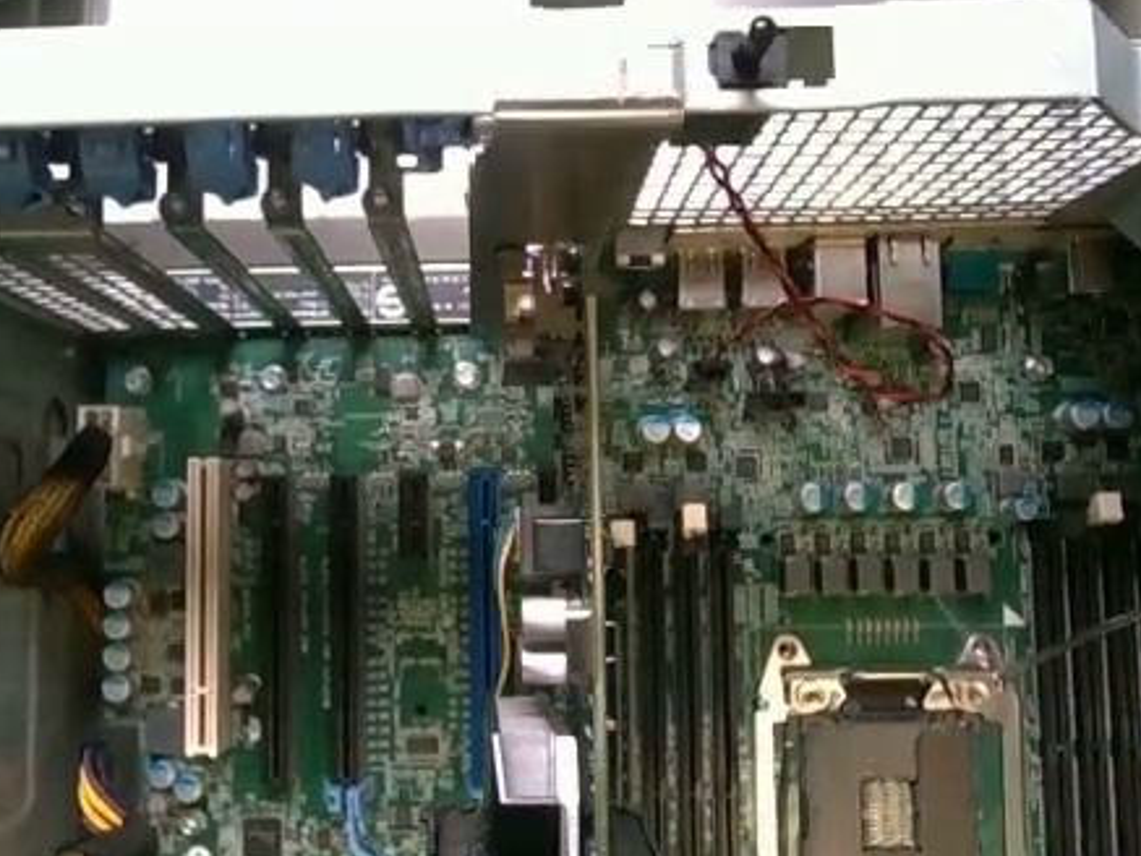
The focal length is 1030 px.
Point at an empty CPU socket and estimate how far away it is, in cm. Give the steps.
Location: (878, 794)
Endpoints: (801, 820), (974, 816)
Size in the image = √((974 - 801)² + (820 - 816)²) = 173 px
Physical size ≈ 5.0 cm
Distance from the camera = focal length × physical size / size in the image = 1030 × 5.0 / 173 = 29.8 cm
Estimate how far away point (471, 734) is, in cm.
30.3
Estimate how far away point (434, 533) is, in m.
0.309
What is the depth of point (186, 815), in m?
0.304
